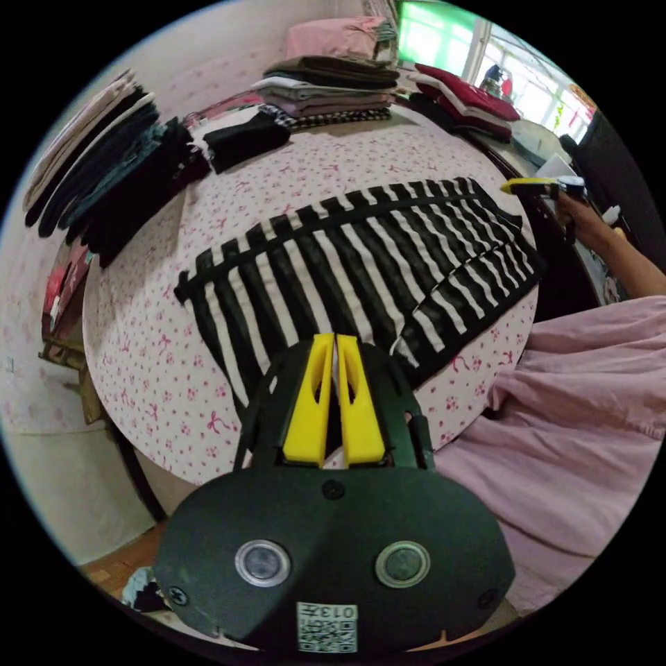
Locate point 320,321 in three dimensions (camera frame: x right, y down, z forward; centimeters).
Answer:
(-2.0, -2.3, 25.2)

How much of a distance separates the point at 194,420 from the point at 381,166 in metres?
0.614

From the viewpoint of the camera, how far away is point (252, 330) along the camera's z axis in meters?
0.247

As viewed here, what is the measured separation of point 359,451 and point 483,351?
292 millimetres

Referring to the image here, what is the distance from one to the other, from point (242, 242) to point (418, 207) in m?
0.314

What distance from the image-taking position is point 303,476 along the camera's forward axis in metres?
0.049

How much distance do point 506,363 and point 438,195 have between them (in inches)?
13.49

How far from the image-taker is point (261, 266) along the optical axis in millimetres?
259

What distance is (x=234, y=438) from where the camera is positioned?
0.232 meters

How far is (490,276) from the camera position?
262mm

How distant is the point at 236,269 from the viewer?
25.8 centimetres

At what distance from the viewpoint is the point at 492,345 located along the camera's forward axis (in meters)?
0.254

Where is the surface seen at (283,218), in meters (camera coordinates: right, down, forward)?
(-0.086, -0.197, 0.279)

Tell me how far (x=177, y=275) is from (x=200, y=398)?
23.0cm

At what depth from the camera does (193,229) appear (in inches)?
11.99

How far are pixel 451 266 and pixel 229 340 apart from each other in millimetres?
348

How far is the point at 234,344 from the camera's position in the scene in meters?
0.241

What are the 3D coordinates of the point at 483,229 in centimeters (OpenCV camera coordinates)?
(29.0, -21.6, 28.3)
